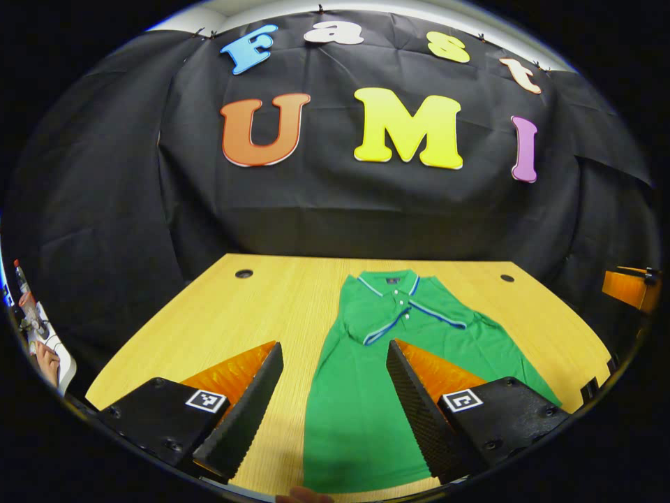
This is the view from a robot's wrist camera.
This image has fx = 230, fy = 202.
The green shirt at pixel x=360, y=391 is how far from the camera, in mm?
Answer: I'd say 260 millimeters.
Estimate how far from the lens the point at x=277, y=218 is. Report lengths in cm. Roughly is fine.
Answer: The point at x=277, y=218 sits about 69 centimeters away.
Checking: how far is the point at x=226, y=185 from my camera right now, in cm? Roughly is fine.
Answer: Its depth is about 66 centimeters.
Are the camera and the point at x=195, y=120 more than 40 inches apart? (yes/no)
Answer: no
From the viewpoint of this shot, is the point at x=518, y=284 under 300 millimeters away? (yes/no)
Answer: no
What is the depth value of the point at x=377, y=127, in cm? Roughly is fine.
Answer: I'd say 57 centimeters.
